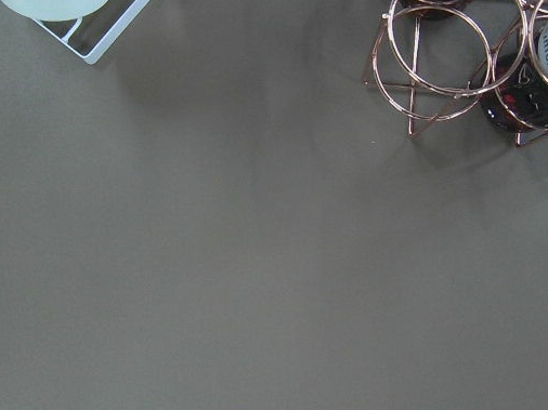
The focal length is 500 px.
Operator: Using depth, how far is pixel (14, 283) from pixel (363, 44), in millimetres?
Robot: roughly 344 millimetres
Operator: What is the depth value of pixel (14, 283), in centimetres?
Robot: Pixel (14, 283) sits about 41.1 centimetres away.
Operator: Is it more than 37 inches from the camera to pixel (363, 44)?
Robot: No
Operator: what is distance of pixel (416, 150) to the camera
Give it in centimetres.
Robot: 41.0 centimetres from the camera.
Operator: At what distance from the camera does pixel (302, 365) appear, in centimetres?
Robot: I'd say 39.2 centimetres.
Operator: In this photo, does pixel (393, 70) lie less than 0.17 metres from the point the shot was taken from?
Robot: No
